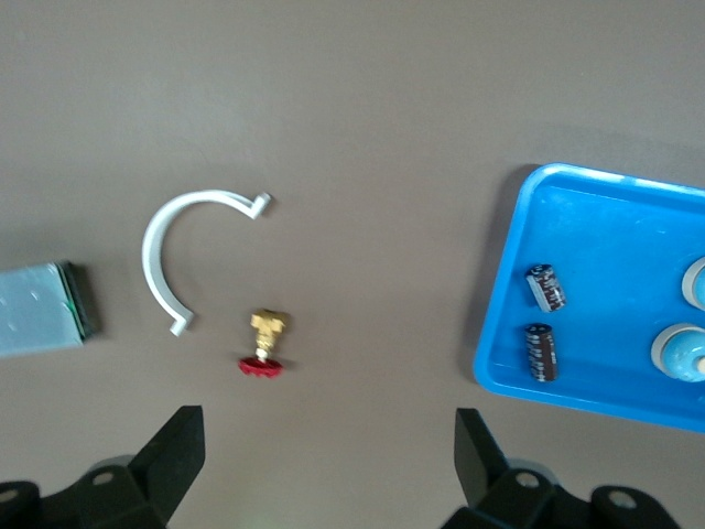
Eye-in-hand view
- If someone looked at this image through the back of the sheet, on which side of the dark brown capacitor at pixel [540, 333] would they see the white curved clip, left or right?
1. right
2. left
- 1
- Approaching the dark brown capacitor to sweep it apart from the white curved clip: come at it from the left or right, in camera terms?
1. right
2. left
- 2
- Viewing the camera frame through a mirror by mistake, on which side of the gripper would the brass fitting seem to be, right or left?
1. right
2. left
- 1
